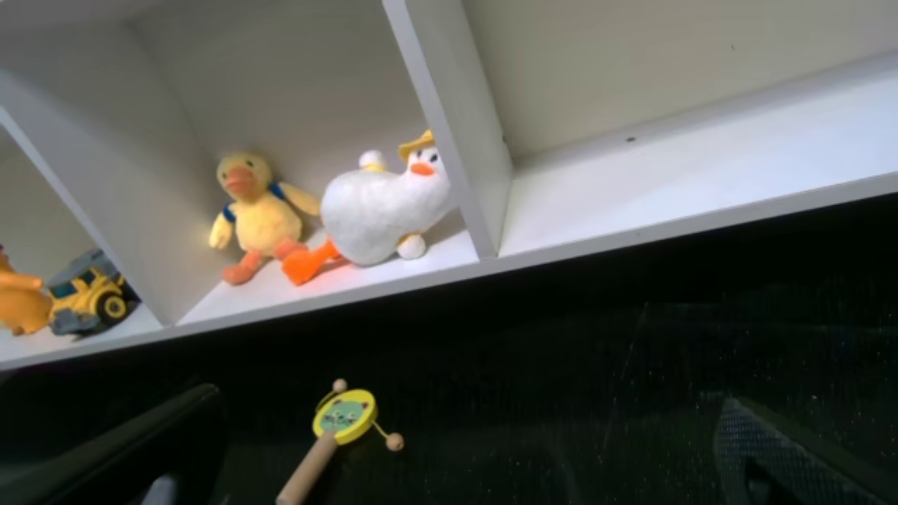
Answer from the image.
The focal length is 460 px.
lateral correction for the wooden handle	Left
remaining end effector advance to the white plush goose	0.246 m
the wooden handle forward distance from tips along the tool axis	0.132 m
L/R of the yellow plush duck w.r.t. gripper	Left
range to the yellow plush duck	0.460 m
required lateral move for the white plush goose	Left
